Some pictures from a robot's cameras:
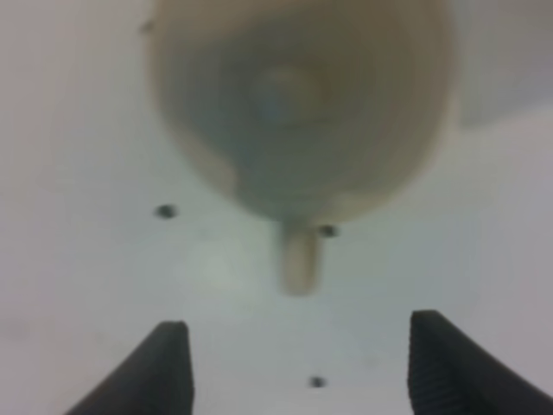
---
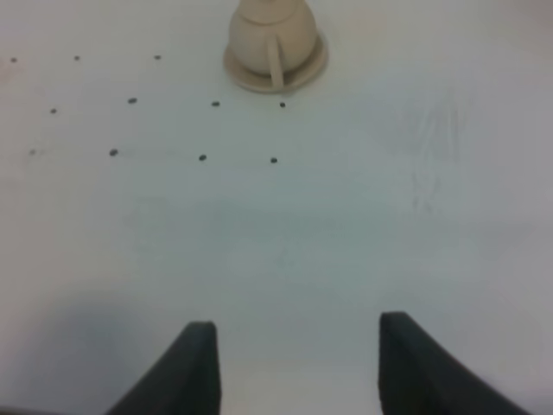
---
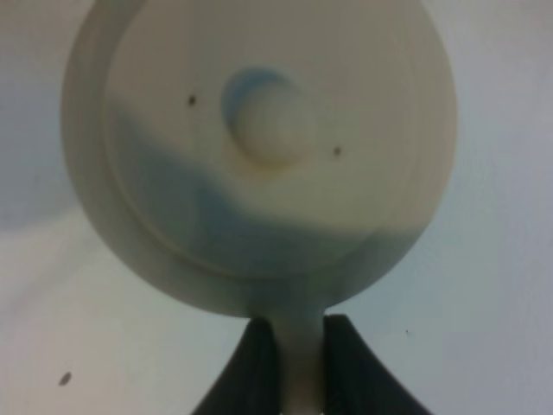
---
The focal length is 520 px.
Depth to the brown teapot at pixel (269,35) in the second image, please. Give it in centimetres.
Depth: 50 centimetres.
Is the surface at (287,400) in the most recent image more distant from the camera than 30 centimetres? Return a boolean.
False
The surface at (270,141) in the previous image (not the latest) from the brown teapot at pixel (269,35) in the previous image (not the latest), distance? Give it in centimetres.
About 10 centimetres.
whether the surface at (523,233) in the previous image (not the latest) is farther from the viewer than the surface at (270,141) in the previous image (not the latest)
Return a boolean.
False
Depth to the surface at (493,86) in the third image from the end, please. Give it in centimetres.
21 centimetres from the camera.
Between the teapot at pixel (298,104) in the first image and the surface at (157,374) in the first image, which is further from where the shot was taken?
The teapot at pixel (298,104) in the first image lies farther out.
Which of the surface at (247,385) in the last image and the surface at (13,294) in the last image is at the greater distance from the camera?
The surface at (13,294) in the last image sits farther back.
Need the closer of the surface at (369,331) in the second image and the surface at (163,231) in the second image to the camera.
The surface at (369,331) in the second image, it seems.
